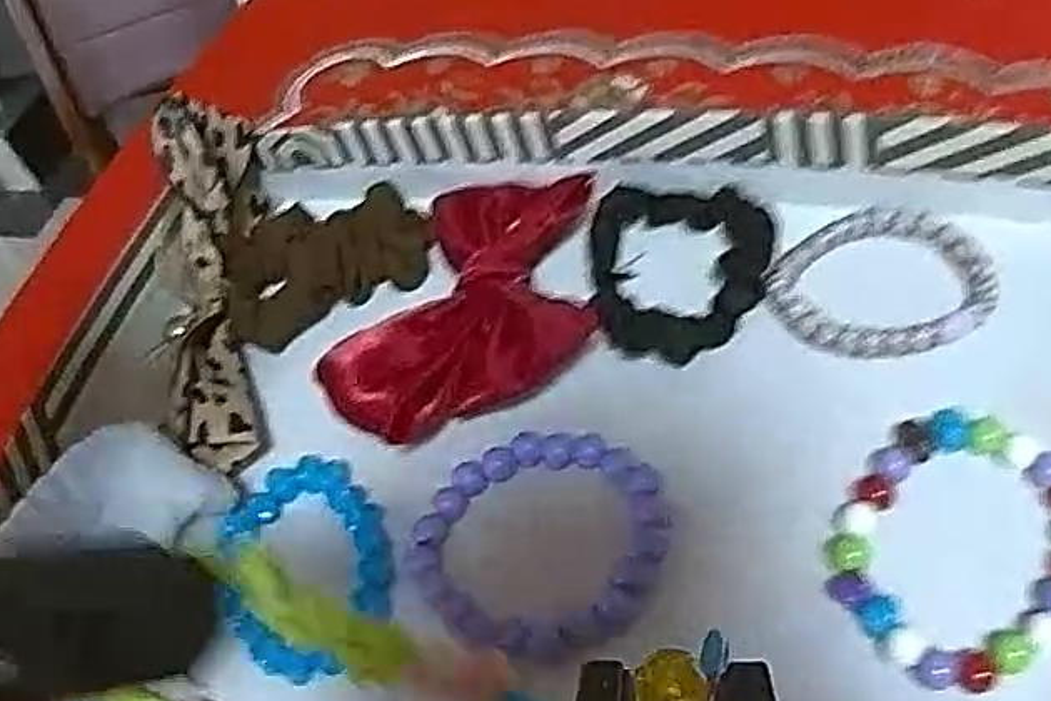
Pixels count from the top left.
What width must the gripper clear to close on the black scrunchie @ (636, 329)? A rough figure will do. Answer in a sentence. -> A grasp on the black scrunchie @ (636, 329) requires a jaw opening of about 5 centimetres.
